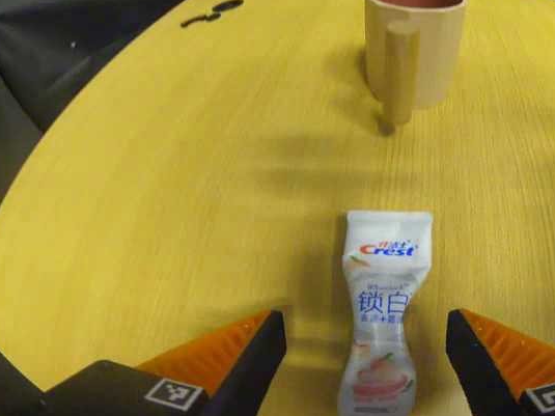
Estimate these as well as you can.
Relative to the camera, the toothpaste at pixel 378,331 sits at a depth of 13 cm.
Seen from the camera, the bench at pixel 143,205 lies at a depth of 24 cm.
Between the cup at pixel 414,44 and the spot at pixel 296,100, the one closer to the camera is the cup at pixel 414,44.
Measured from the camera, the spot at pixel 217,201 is 23 cm away.
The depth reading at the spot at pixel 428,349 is 15 cm.
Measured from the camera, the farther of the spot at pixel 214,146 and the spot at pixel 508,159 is the spot at pixel 214,146.
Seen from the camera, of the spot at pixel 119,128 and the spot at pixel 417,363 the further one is the spot at pixel 119,128.
